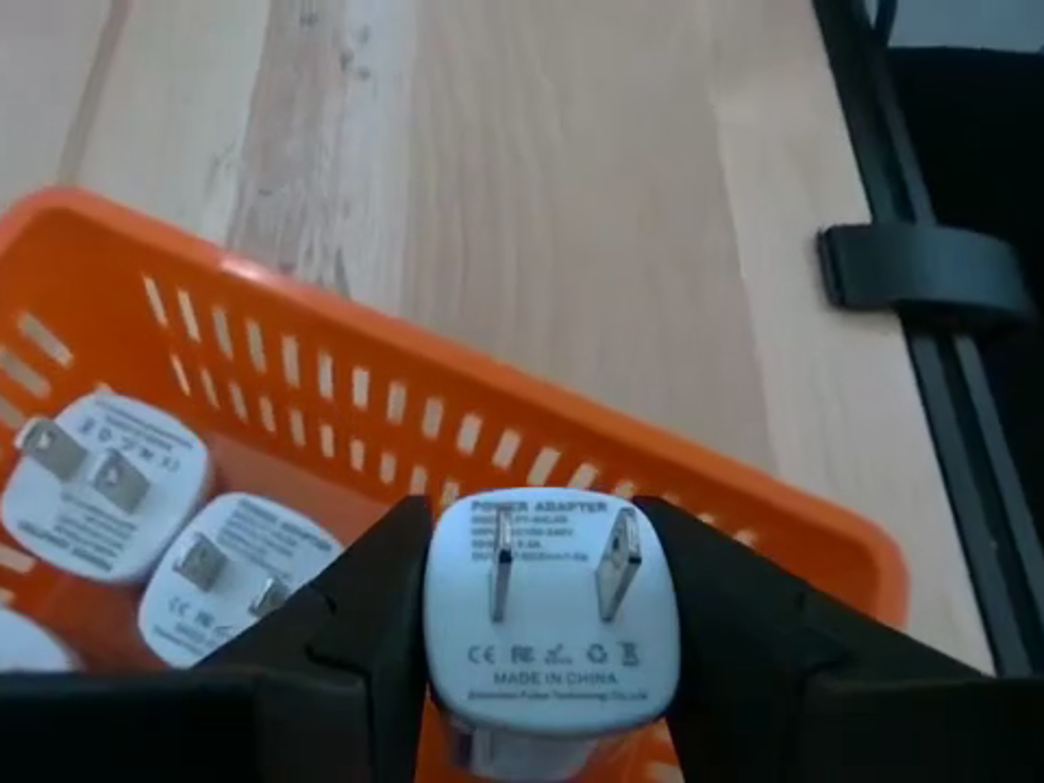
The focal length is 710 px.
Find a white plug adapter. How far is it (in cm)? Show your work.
Pixel: (547, 616)
Edge pixels: (425, 635), (679, 635)
Size in pixels = 679 − 425 = 254 px
Real size ≈ 2.9 cm
Depth = focal length × real size / size in pixels = 710 × 2.9 / 254 = 8.1 cm
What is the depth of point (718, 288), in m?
0.193
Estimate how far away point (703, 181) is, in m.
0.209
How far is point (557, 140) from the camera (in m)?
0.209
